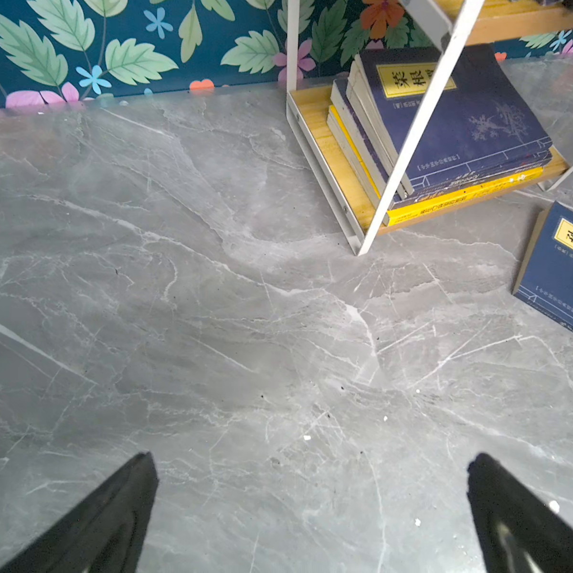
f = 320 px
For an observer opposite the camera and looking at it, does the navy book seen at (x=483, y=132) appear to the left of the yellow label seen at (x=572, y=235)? -> no
Facing the lens head-on, would the navy book seen at (x=483, y=132) be off to your right or left? -> left
Would an arrow drawn from the gripper pointing away from the yellow label seen at (x=572, y=235) aim to the right or left? -> left
